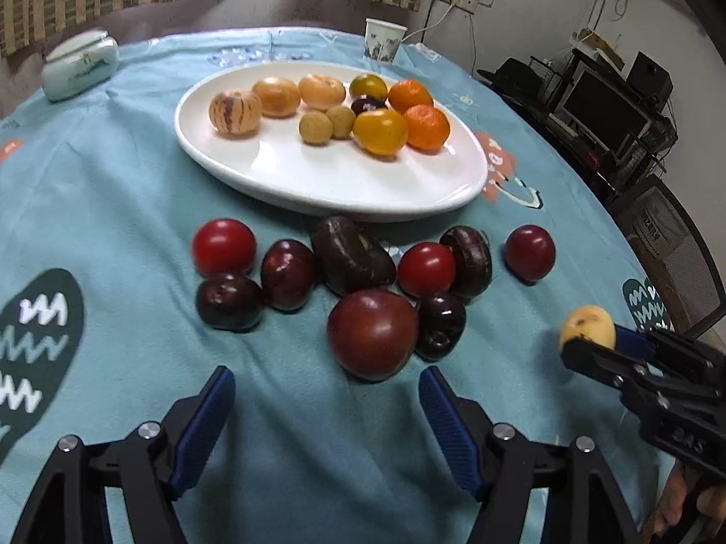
Operator: Measure the width of the big dark red fruit at (372,334) from the image. Answer in a sentence.
Robot: Width-wise, the big dark red fruit at (372,334) comes in at 3.6 centimetres.
Operator: Out of the white oval plate at (326,182) and the paper cup at (384,39), which one is the farther away? Answer in a sentence.
Robot: Of the white oval plate at (326,182) and the paper cup at (384,39), the more distant from the viewpoint is the paper cup.
